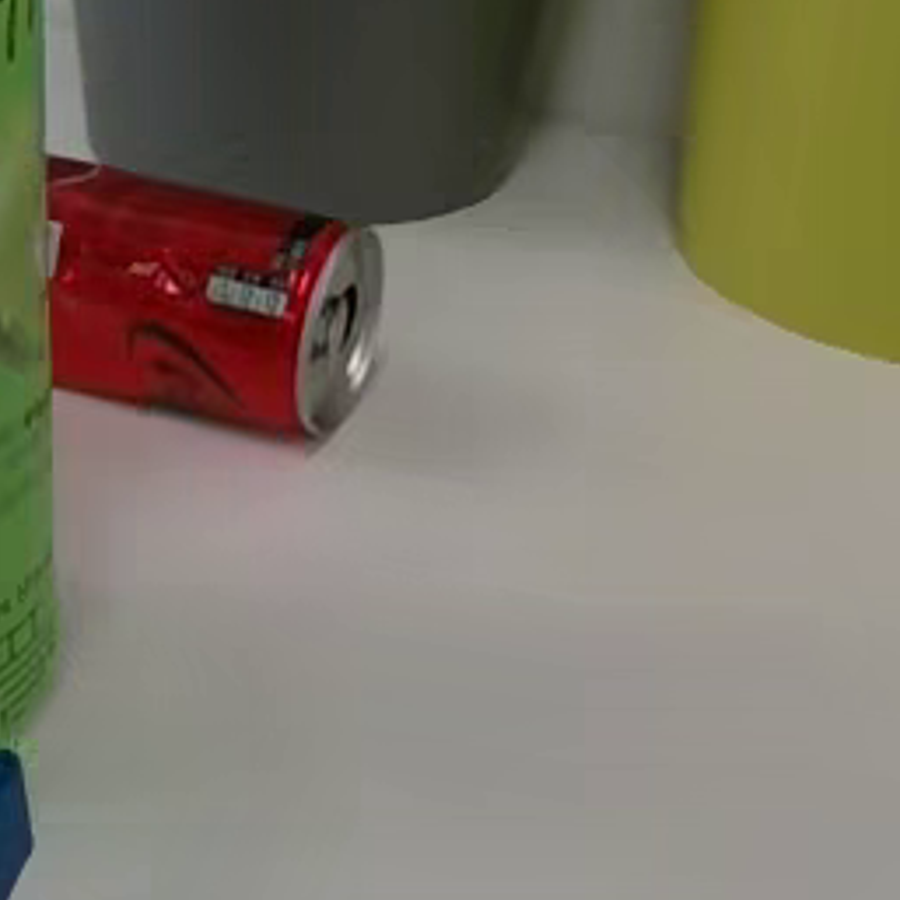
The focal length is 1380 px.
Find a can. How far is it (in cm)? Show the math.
Location: (138, 292)
Edge pixels: (181, 406), (225, 197)
Span in the image = √((225 − 181)² + (406 − 197)²) = 214 px
Real span ≈ 5.1 cm
Depth = focal length × real span ÷ span in the image = 1380 × 5.1 ÷ 214 = 32.9 cm
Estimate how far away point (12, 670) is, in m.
0.229
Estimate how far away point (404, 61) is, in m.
0.442
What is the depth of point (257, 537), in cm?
30.0
